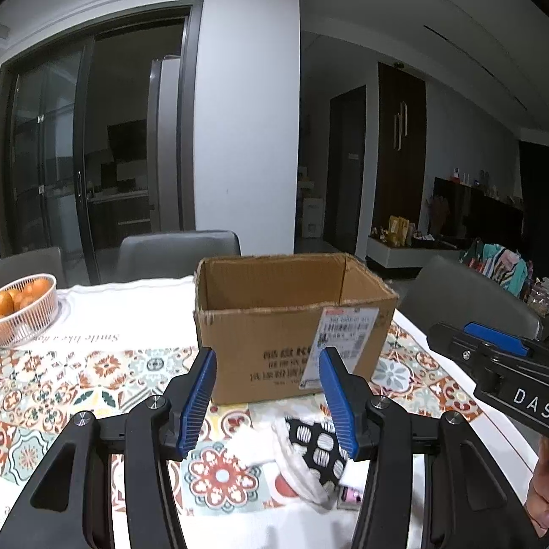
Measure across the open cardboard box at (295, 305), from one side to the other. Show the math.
Actual size ≈ 21.0 cm
Edges: (293, 254), (299, 396)
Size in pixels = √((299 - 293)² + (396 - 254)²) = 142 px
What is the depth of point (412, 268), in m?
2.42
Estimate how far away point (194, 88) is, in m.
1.08
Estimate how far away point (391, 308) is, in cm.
28.9
